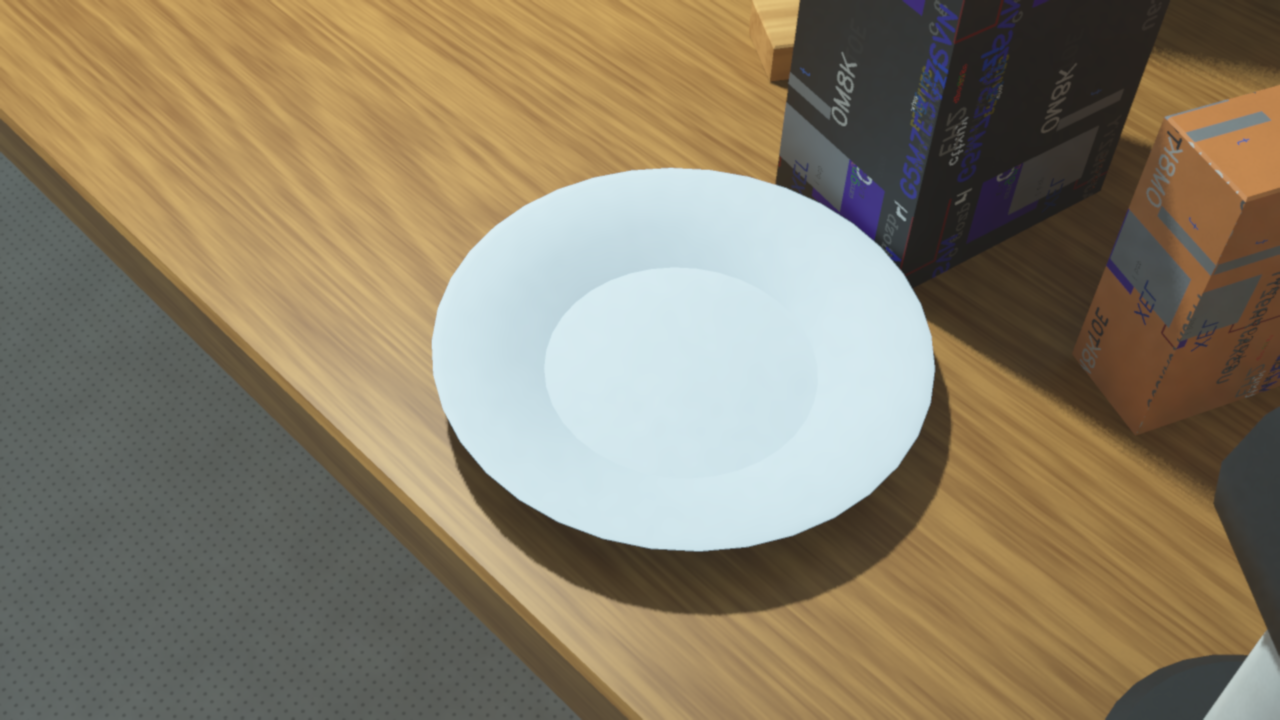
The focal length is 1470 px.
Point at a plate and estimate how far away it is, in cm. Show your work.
Position in the image: (683, 359)
Opposite edges: (432, 345), (933, 373)
Span in pixels = sqrt((933 - 432)^2 + (373 - 345)^2) = 502 px
True span: about 14.6 cm
Depth = focal length * true span / span in pixels = 1470 * 14.6 / 502 = 42.8 cm
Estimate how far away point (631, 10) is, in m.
0.56
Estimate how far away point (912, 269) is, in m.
0.46
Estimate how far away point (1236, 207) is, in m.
0.36
